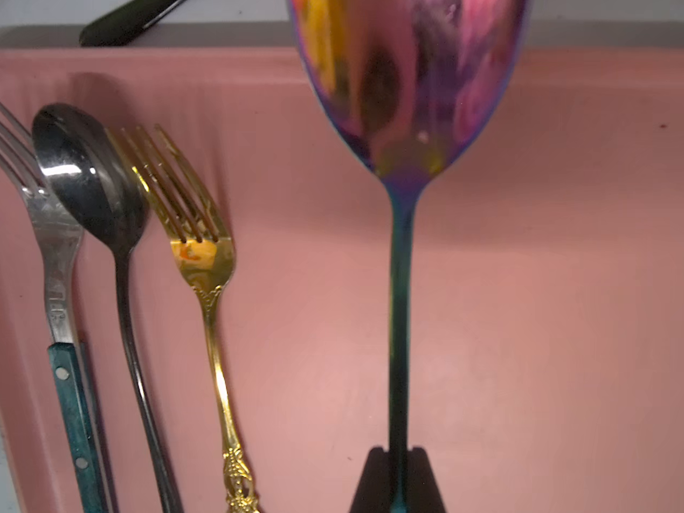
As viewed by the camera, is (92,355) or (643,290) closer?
(643,290)

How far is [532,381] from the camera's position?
0.152 meters

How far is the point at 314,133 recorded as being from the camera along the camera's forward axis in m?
0.149

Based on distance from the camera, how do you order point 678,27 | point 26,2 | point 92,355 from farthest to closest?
point 92,355
point 26,2
point 678,27

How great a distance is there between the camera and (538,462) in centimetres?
16.0

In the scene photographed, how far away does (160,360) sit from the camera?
0.615 ft

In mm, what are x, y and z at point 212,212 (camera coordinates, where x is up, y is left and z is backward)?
(17, 52, -161)

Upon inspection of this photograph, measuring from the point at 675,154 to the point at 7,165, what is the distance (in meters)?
0.271

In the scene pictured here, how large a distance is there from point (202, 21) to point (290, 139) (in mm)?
53

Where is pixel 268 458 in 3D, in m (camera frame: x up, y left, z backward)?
(-0.094, 0.035, -0.188)

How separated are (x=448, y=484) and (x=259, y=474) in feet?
0.313

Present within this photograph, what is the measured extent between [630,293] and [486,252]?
63mm

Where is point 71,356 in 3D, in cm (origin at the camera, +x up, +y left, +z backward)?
(-4.3, 12.1, -18.6)

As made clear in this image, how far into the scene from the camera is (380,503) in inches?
2.85

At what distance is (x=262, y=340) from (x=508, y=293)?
0.368 feet

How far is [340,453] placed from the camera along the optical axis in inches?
7.07

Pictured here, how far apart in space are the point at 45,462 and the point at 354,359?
0.572 feet

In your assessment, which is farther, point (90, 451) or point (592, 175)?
point (90, 451)

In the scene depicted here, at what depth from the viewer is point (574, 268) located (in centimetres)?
13.8

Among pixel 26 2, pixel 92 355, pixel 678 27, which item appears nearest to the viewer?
pixel 678 27

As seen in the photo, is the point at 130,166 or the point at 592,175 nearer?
the point at 592,175

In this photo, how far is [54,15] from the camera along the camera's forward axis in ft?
0.537

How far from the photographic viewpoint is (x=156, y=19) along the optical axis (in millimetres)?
154
